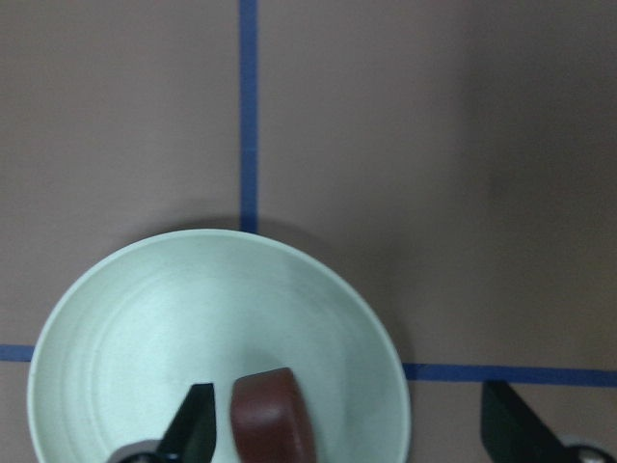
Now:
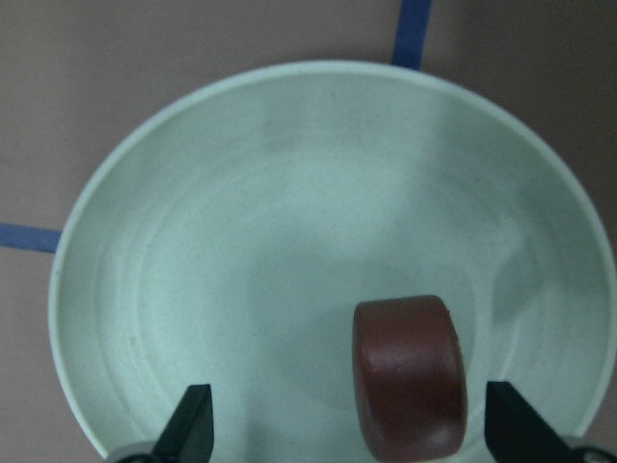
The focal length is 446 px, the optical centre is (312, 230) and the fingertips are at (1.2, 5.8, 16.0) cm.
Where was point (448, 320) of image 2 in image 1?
[293, 383]
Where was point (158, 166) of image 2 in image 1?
[97, 298]
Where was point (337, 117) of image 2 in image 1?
[209, 257]
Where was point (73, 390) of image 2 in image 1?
[45, 459]
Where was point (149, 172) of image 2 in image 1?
[91, 302]
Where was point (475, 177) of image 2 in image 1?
[303, 285]
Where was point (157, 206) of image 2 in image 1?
[99, 324]
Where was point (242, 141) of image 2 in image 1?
[150, 276]
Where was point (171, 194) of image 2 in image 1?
[107, 315]
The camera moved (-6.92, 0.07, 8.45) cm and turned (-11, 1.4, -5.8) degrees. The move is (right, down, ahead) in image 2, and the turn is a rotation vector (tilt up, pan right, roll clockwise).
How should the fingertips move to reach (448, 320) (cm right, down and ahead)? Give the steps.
In image 1: (293, 383)
Lens distortion: small
With the camera's turn undone = (293, 383) rotated by (11, -1.4, 5.8) degrees = (273, 289)
Shift in x = 273 − 448 = -175 px
Pixels from centre = 273 − 312 = -39 px
Depth = (focal length × move right − pixels from centre × move ahead) / shift = (446 × (-6.92) − (-39) × 8.45) / (-175) = (-3086.32 − (-329.55)) / (-175) = -2756.77 / (-175) = 15.8 cm
Right of the camera = (x − centre x) × depth / focal length = (448 − 312) × 15.8 / 446 = 4.8 cm
Down from the camera = (y − centre y) × depth / focal length = (320 − 230) × 15.8 / 446 = 3.2 cm
Offset = (right, down, depth) − fingertips = (4.8, 3.2, 15.8) − (1.2, 5.8, 16.0) = (3.6, -2.6, -0.2) cm
Between the fingers? no
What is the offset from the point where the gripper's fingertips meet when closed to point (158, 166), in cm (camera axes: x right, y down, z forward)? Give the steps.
In image 1: (97, 298)
Lens distortion: small
With the camera's turn undone = (97, 298) rotated by (11, -1.4, 5.8) degrees = (83, 190)
Shift in x = 83 − 158 = -75 px
Pixels from centre = 83 − 312 = -229 px
Depth = (focal length × move right − pixels from centre × move ahead) / shift = (446 × (-6.92) − (-229) × 8.45) / (-75) = (-3086.32 − (-1935.05)) / (-75) = -1151.27 / (-75) = 15.4 cm
Right of the camera = (x − centre x) × depth / focal length = (158 − 312) × 15.4 / 446 = -5.3 cm
Down from the camera = (y − centre y) × depth / focal length = (166 − 230) × 15.4 / 446 = -2.2 cm
Offset = (right, down, depth) − fingertips = (-5.3, -2.2, 15.4) − (1.2, 5.8, 16.0) = (-6.5, -8.0, -0.6) cm
Between the fingers? no
